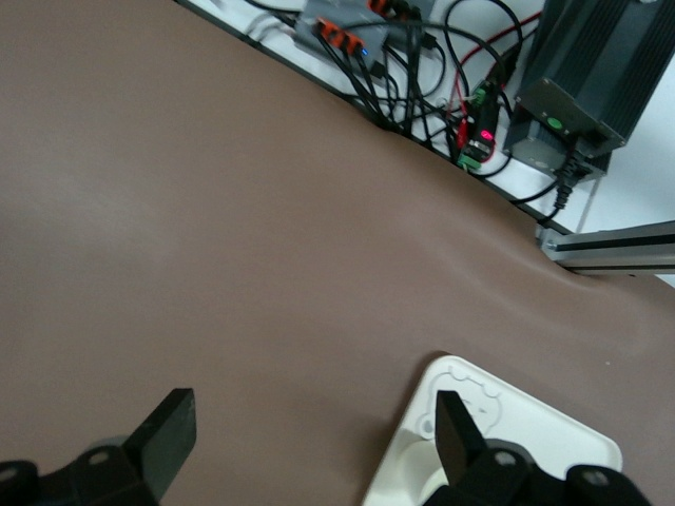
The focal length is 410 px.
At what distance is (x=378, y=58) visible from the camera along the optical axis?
0.469 meters

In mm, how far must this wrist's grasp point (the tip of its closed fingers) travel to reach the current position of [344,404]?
309

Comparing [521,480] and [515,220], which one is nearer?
[521,480]

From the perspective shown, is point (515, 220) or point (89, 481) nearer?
point (89, 481)

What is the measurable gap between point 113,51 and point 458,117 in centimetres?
39.3

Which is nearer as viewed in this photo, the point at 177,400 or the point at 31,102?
the point at 177,400

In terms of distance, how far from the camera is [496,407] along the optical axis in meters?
0.497

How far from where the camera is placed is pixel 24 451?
0.381m

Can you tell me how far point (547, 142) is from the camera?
485 mm

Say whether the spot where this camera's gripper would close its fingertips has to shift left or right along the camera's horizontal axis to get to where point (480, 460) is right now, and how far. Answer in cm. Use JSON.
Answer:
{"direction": "right", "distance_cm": 4.6}

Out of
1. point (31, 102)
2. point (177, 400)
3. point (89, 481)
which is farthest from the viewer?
point (31, 102)

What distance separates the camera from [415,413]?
471 millimetres

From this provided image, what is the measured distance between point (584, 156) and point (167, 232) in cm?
48.8

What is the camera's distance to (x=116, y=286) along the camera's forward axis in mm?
407

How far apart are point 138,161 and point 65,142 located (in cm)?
6.9

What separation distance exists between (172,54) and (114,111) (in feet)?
0.284

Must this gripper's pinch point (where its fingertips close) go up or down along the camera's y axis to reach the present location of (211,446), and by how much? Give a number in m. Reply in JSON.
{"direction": "down", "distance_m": 0.133}

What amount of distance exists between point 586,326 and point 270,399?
415 mm

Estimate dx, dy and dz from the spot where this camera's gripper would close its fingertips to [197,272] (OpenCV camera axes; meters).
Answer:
(-0.139, -0.047, 0.263)

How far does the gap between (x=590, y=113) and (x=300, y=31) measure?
32.6 cm

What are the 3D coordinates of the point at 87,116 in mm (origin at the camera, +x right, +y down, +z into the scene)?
(-257, -143, 410)

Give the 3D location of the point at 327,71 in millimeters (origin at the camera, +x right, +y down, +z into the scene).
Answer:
(-16, -219, 479)

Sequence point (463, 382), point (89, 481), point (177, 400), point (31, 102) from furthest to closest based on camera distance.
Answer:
point (463, 382)
point (31, 102)
point (177, 400)
point (89, 481)

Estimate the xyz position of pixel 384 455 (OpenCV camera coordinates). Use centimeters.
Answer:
(5.0, 22.6, 46.3)

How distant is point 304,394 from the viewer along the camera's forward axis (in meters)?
0.446

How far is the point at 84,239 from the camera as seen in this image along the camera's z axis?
0.403 metres

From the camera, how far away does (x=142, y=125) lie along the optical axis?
42.2 cm
